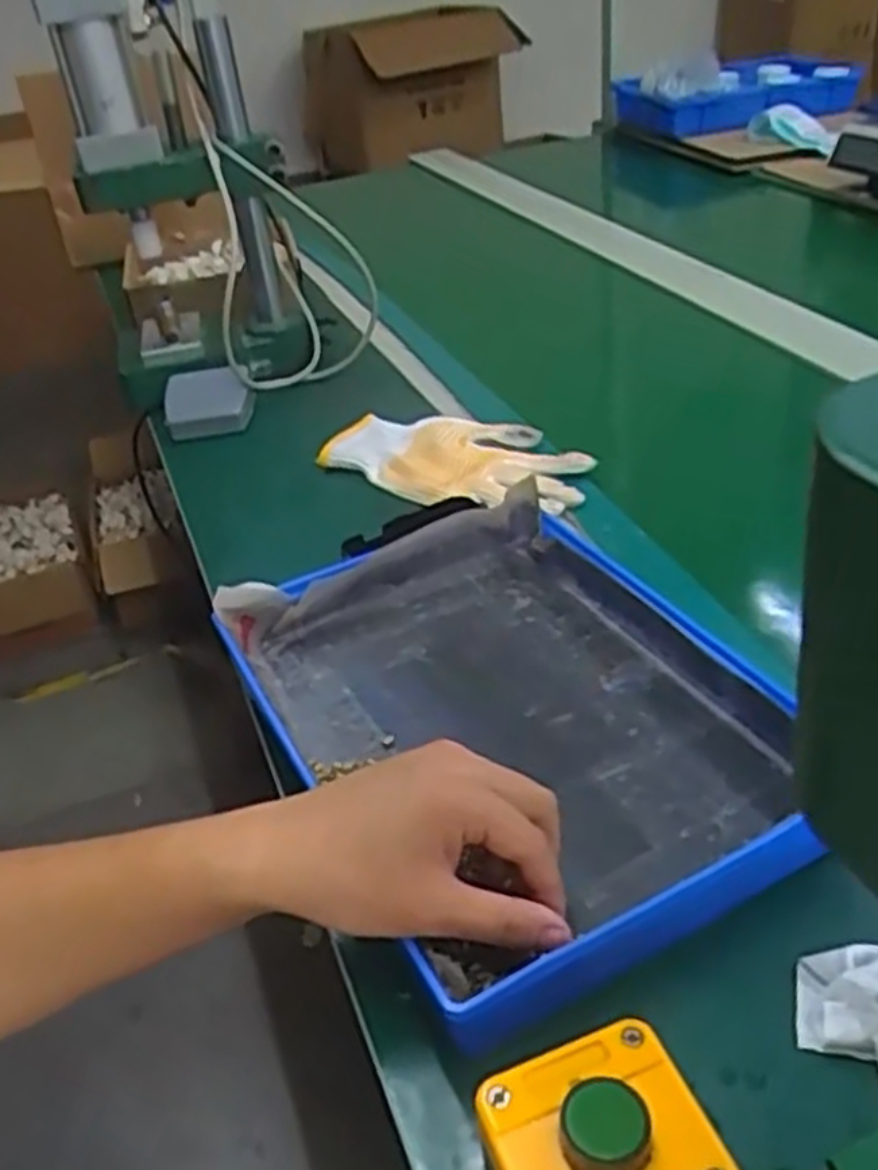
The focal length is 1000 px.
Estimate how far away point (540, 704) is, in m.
0.524
